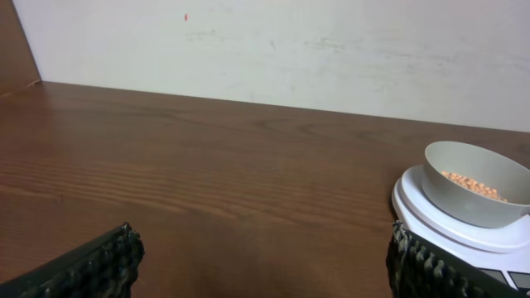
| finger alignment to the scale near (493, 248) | right 23.4 cm, down 14.0 cm |
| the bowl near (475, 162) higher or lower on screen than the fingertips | higher |
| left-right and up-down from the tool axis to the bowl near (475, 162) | right 26.9 cm, down 9.4 cm |
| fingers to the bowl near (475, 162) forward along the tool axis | 23.0 cm |
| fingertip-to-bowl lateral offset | right 26.9 cm |
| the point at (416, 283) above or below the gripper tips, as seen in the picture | below |
